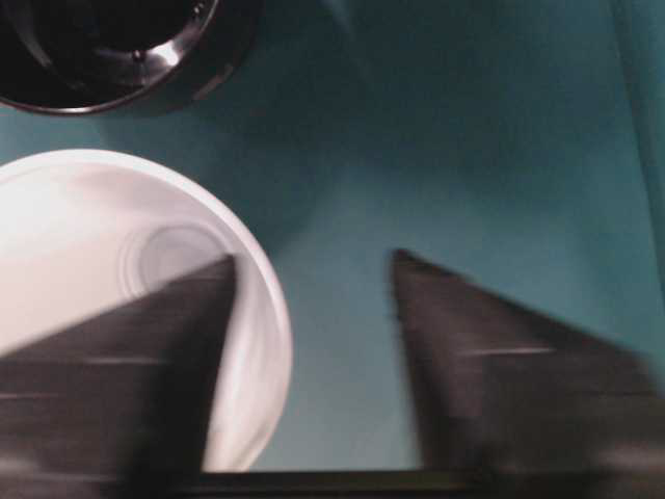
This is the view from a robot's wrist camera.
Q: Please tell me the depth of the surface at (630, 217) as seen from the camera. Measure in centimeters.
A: approximately 20.7 cm
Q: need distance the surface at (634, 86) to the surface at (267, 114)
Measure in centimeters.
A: approximately 10.9 cm
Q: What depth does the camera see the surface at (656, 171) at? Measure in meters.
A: approximately 0.204 m
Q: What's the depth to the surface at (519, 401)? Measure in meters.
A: approximately 0.081 m
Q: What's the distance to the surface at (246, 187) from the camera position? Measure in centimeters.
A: approximately 20.8 cm
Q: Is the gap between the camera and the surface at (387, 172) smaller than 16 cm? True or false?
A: false
